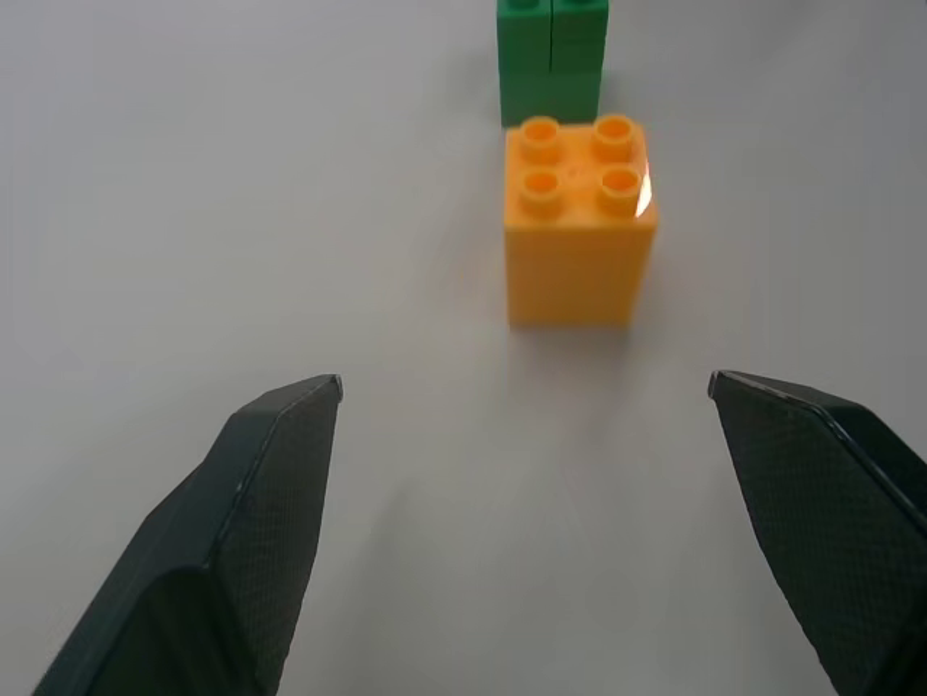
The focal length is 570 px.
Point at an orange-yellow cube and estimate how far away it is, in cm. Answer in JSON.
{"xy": [581, 206], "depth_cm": 12.4}
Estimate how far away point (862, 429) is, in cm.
6.8
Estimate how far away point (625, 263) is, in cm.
13.0
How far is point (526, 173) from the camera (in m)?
0.125
